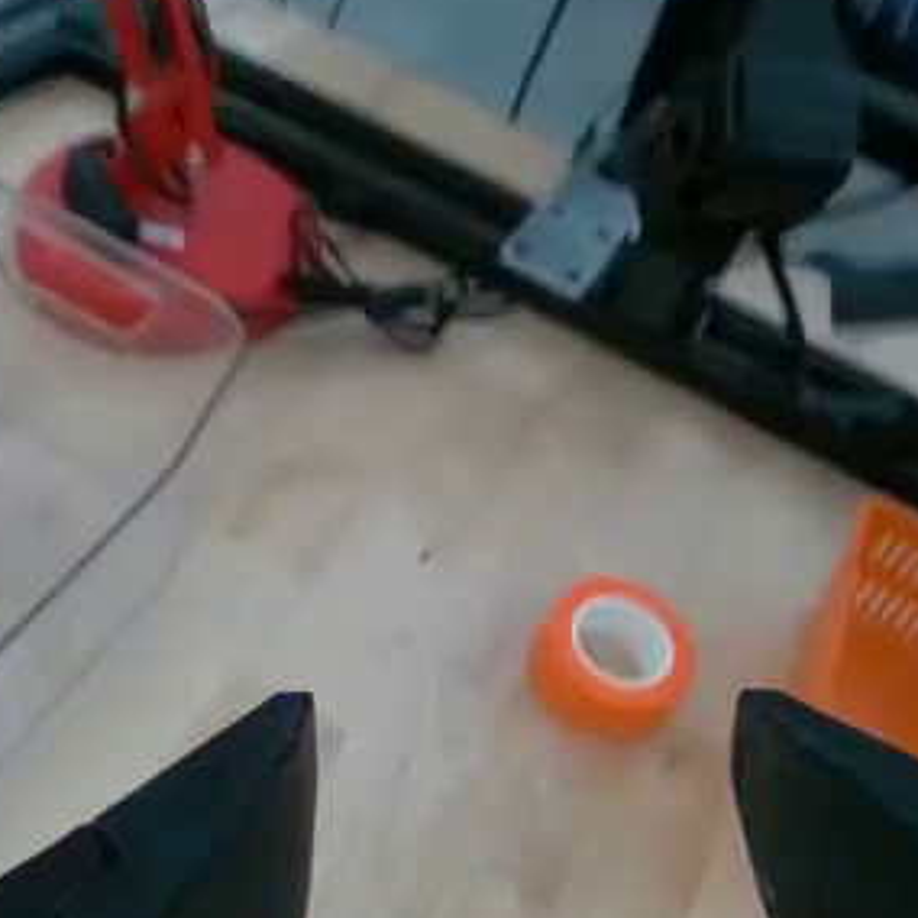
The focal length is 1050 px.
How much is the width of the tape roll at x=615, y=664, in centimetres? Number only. 5.7
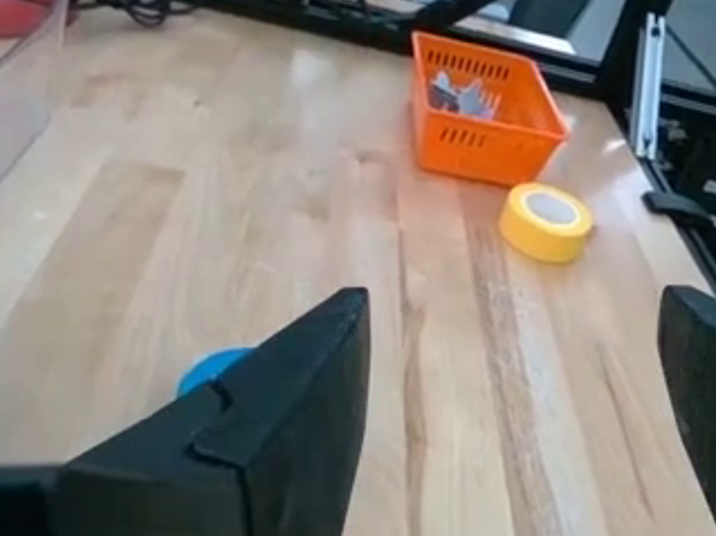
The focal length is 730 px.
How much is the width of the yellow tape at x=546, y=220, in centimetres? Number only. 5.7
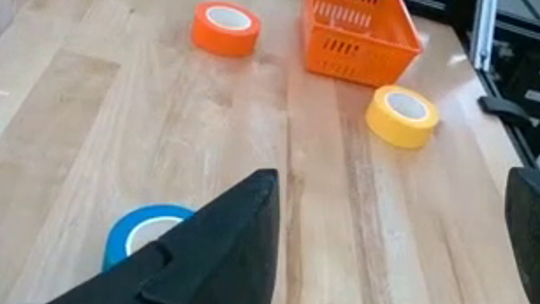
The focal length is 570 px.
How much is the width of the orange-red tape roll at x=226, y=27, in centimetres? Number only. 6.0
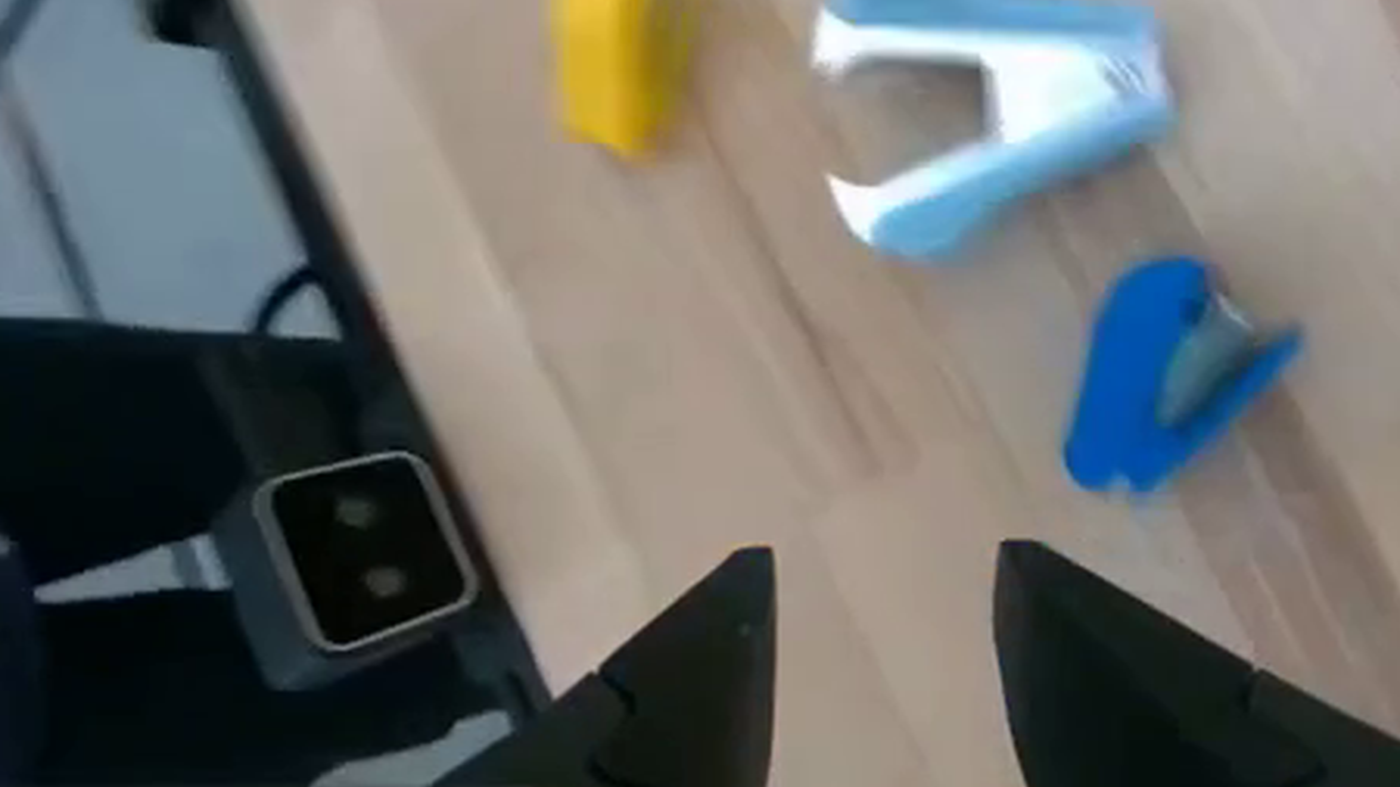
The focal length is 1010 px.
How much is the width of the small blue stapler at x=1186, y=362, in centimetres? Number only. 2.4
